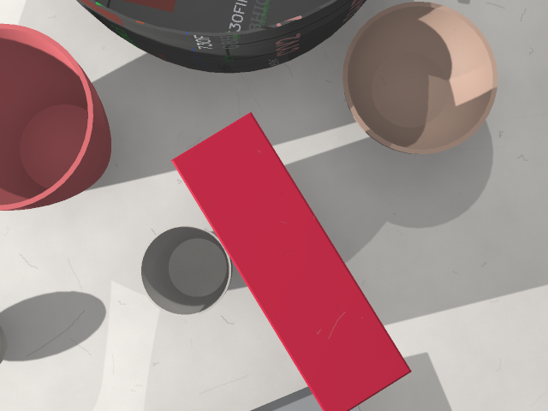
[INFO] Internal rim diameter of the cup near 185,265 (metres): 0.05
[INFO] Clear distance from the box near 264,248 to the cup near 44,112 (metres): 0.06
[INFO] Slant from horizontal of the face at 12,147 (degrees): 76
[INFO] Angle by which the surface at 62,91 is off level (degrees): 77
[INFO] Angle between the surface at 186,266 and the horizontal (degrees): 0
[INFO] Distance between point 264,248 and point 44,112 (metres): 0.26
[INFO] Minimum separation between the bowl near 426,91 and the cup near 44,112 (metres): 0.15
